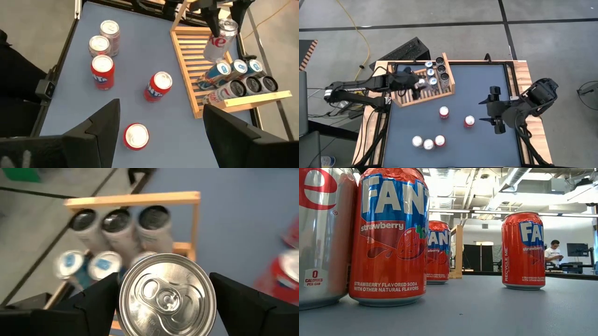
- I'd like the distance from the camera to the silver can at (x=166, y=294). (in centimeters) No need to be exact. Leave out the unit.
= 10
